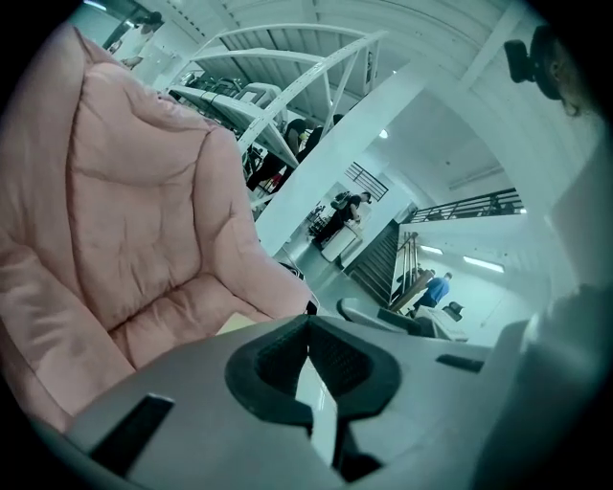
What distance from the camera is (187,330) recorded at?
28.3 centimetres

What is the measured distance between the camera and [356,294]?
2.71 metres

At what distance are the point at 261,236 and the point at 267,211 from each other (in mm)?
197

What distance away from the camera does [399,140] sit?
423.7 cm

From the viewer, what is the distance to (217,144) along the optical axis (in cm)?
38.0

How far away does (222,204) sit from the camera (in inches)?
16.84

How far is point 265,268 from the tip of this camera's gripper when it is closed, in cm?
39.1

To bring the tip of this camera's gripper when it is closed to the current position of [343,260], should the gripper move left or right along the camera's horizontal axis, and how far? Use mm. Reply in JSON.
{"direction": "right", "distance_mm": 801}

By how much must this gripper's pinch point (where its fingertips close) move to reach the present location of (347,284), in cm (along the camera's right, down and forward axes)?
(80.9, 74.8, 266.5)

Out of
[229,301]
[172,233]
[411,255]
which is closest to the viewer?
[172,233]

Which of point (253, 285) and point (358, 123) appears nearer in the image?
point (253, 285)

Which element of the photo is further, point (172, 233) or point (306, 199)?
point (306, 199)

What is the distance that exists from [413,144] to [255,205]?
244.62 inches

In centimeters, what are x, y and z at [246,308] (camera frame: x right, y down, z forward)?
(-20.4, 21.9, 45.0)

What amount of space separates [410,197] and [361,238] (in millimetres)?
4445

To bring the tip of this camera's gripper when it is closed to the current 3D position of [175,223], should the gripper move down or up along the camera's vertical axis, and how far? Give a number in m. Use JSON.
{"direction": "up", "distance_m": 0.115}

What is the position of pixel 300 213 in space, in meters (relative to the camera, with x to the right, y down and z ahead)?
(-0.045, -0.230, 1.055)

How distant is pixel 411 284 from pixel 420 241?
231.0 centimetres

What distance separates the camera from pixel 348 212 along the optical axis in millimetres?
3051

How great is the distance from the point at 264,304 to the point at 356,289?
2.71 meters

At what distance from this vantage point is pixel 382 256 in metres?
4.04

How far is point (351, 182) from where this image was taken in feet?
18.71

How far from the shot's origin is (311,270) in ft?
8.47

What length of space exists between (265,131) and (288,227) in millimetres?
660

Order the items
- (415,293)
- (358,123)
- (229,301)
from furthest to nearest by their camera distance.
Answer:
(415,293)
(358,123)
(229,301)

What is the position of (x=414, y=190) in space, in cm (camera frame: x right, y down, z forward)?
(465.5, -233.2, 518.2)
